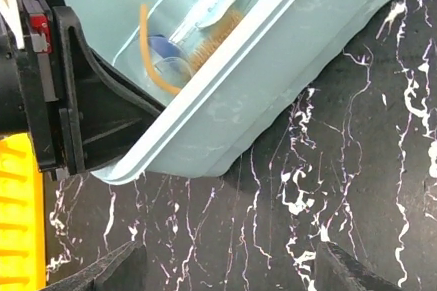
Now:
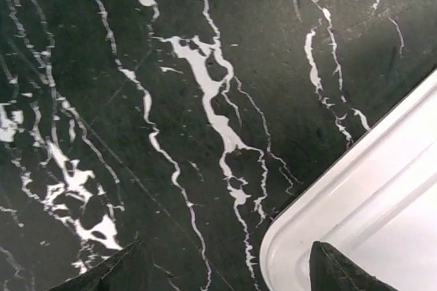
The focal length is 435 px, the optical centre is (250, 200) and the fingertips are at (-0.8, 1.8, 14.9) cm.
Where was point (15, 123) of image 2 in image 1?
[305, 205]
